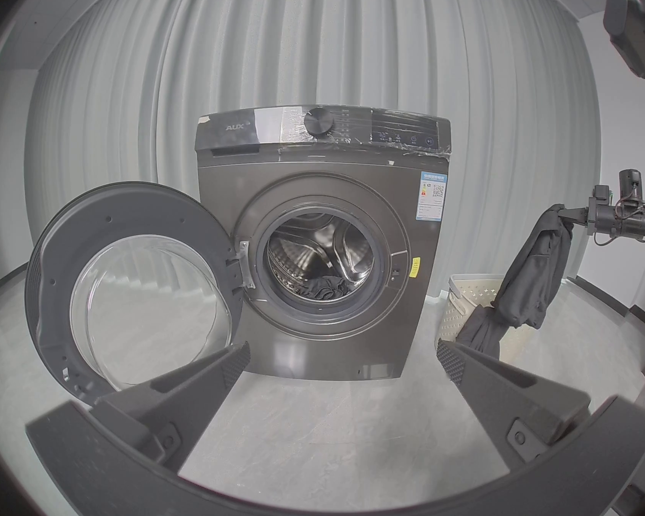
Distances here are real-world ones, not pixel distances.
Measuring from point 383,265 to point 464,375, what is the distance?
42.9 centimetres

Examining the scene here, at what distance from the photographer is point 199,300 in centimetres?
38.8

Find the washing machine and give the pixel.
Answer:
(325, 243)

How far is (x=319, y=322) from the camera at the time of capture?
1.859 ft

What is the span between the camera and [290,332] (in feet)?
1.928

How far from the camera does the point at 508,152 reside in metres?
0.774

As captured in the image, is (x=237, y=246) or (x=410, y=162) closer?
(x=410, y=162)

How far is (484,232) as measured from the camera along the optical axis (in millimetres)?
1013

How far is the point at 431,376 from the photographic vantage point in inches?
26.07

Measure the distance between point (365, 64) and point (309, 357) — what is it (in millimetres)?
1300

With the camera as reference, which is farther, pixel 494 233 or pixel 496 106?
pixel 494 233

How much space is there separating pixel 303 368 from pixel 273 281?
1.096ft

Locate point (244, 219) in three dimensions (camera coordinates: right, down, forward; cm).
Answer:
(-19.4, -9.3, 47.0)

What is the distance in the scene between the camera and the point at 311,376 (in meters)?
0.668

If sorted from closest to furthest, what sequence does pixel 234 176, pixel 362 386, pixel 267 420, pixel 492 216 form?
pixel 234 176, pixel 267 420, pixel 362 386, pixel 492 216

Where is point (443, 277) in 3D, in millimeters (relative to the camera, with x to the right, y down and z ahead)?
(740, 131, 1098)

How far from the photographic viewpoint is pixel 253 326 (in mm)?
588

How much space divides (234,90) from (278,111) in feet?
2.412
